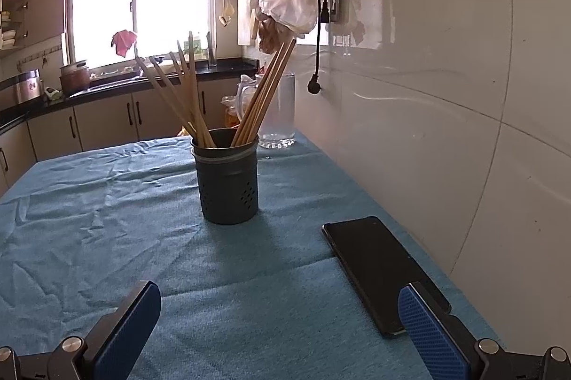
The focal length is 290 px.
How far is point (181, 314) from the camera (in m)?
0.230
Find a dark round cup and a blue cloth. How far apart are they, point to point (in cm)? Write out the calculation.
Dark round cup: pixel (225, 171), depth: about 31.5 cm
Blue cloth: pixel (264, 363), depth: about 19.2 cm
Offset across the image: about 16.2 cm
Depth offset = 31.5 - 19.2 = 12.3 cm
Total distance = sqrt(offset across the image^2 + depth offset^2) = sqrt(16.2^2 + 12.3^2) = 20.3 cm
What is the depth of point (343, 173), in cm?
48.1
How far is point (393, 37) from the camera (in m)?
0.441
